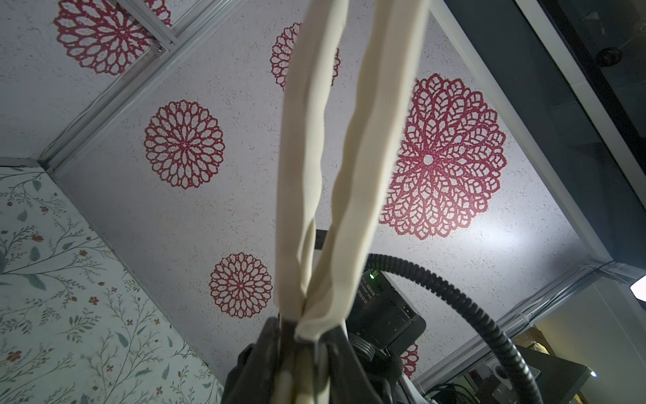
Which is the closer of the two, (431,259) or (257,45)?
(257,45)

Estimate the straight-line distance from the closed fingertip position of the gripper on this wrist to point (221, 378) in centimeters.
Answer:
67.6

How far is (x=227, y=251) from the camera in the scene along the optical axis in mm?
606

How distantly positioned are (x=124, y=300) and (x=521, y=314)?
3.245 ft

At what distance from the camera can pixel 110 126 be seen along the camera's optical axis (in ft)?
1.873

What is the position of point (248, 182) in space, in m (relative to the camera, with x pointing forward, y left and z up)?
(0.588, 0.143, 0.043)

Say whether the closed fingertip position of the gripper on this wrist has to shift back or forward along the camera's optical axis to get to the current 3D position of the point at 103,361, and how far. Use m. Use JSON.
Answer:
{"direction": "forward", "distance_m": 0.305}

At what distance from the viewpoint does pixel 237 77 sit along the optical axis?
0.560 meters

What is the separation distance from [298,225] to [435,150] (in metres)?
0.619

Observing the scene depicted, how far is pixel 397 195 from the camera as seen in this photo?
1.940 feet

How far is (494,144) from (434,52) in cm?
26.6

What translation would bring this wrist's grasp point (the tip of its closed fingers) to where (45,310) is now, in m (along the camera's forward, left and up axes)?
(0.281, 0.431, -0.123)

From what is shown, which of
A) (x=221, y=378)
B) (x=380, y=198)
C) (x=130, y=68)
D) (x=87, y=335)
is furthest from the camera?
(x=221, y=378)

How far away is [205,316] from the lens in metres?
0.620

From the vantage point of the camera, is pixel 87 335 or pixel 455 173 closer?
pixel 87 335

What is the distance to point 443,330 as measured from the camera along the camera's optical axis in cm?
62.4

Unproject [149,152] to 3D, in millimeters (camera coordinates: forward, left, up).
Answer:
(586, 397, 116)

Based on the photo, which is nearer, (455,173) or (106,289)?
(106,289)

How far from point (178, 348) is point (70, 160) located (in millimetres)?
524

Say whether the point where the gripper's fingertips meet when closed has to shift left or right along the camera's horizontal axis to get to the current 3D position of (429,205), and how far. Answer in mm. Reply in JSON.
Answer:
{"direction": "right", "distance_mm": 333}

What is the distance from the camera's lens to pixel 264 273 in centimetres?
61.0

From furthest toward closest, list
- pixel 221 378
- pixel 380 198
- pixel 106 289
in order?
pixel 221 378 → pixel 106 289 → pixel 380 198

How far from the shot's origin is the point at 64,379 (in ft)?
1.131

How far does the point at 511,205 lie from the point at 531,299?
252 mm

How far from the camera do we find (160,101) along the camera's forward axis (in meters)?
0.570

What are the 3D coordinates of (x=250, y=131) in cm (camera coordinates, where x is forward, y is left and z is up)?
(57.5, 13.7, 16.2)

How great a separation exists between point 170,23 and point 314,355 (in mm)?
667
